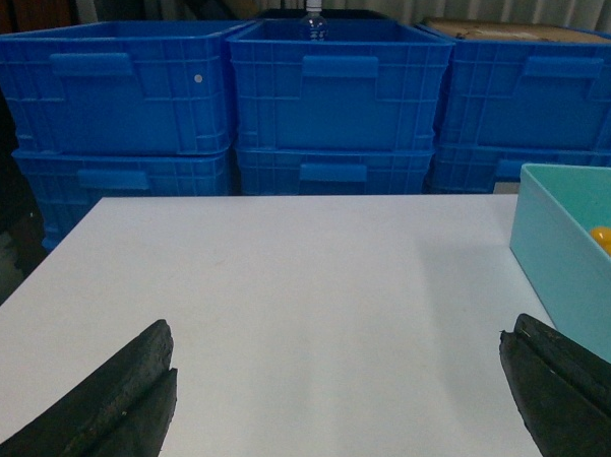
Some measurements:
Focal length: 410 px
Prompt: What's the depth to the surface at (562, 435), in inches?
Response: approximately 3 inches

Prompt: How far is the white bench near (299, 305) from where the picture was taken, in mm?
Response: approximately 409 millimetres

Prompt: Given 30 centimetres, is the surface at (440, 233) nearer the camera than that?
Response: no

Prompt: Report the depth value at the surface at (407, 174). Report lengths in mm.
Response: approximately 659 millimetres

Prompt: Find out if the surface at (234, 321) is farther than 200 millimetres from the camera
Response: yes

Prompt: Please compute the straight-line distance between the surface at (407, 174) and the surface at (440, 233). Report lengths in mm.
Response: approximately 159 millimetres

